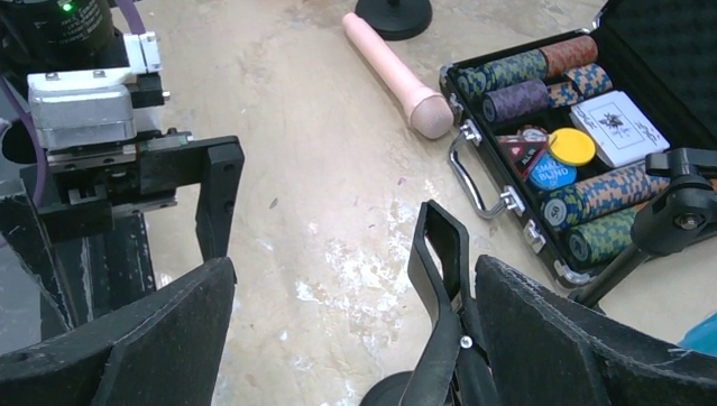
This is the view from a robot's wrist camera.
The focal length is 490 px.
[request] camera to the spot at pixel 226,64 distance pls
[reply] roughly 66.1 cm
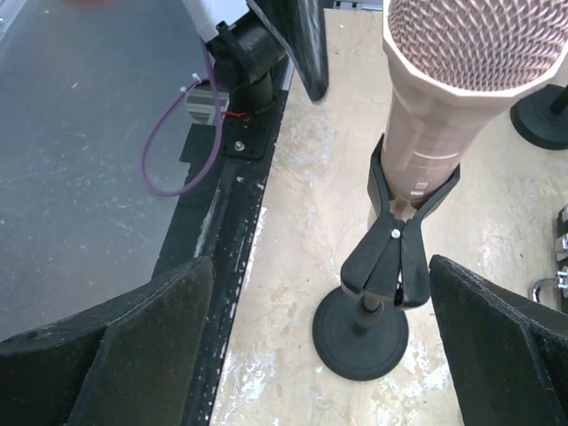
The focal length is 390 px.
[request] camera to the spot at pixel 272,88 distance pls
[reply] roughly 56.3 cm
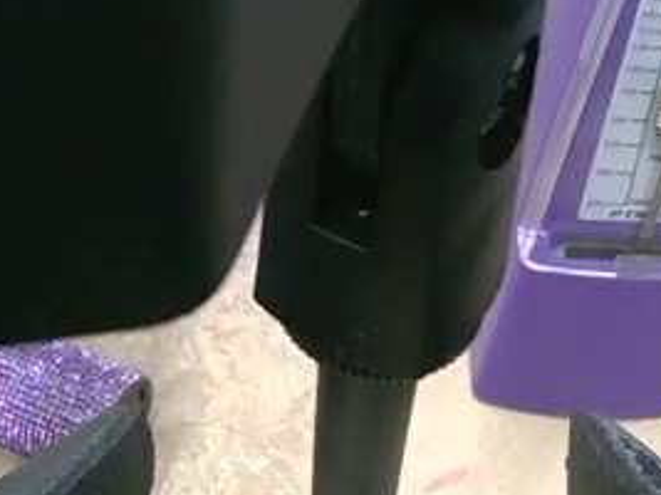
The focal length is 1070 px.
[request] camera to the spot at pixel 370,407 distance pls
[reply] roughly 12.2 cm
